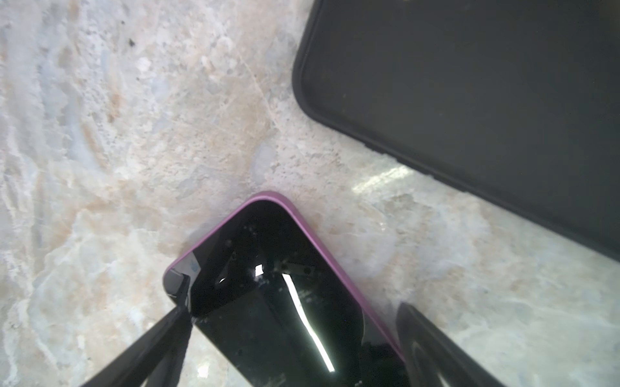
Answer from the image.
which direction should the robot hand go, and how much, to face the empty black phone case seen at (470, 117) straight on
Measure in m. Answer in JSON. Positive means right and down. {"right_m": 0.059, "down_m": -0.077}
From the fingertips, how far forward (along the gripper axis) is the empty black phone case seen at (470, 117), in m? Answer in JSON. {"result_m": 0.012}
